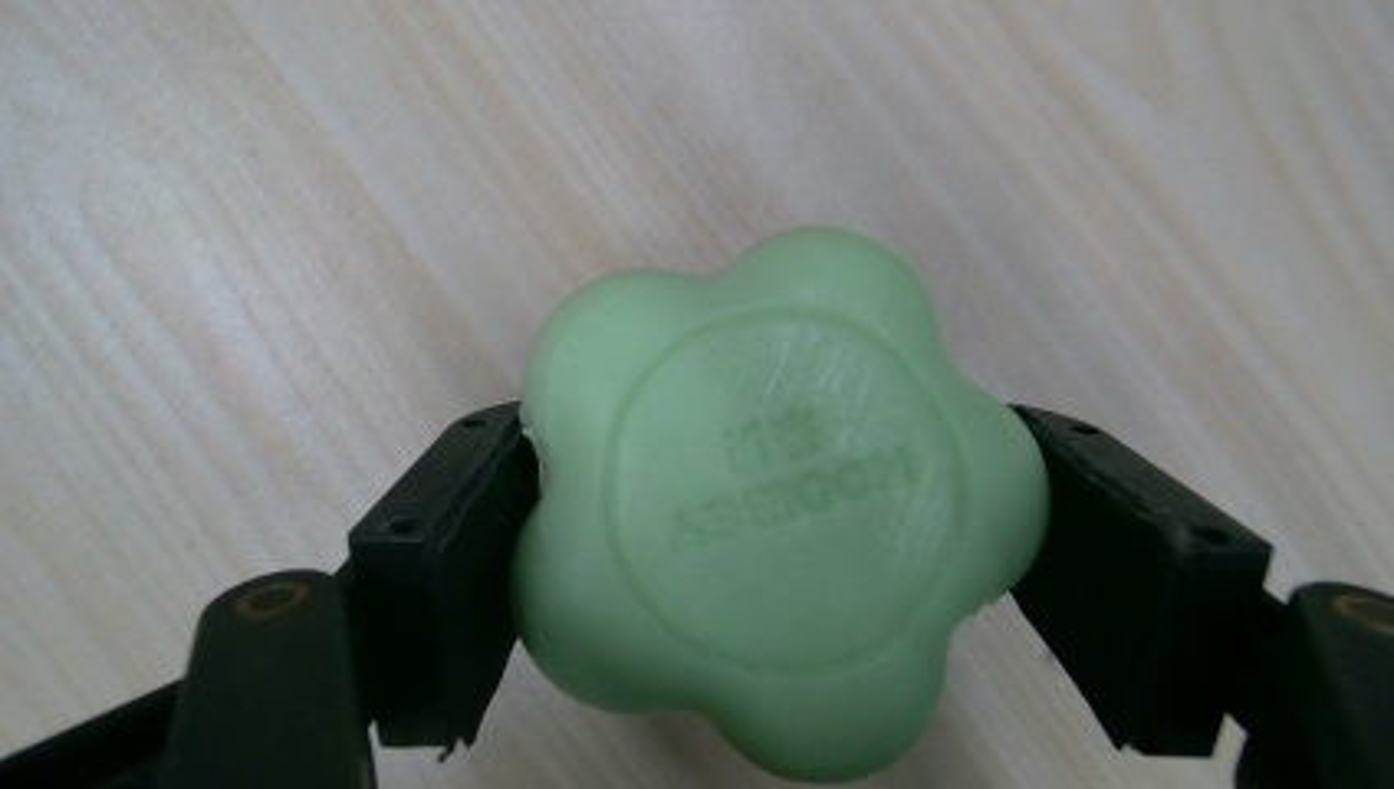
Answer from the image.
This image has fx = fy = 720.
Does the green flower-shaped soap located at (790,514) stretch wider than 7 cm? no
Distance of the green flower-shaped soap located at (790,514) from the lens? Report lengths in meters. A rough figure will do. The green flower-shaped soap located at (790,514) appears at a camera distance of 0.07 m.
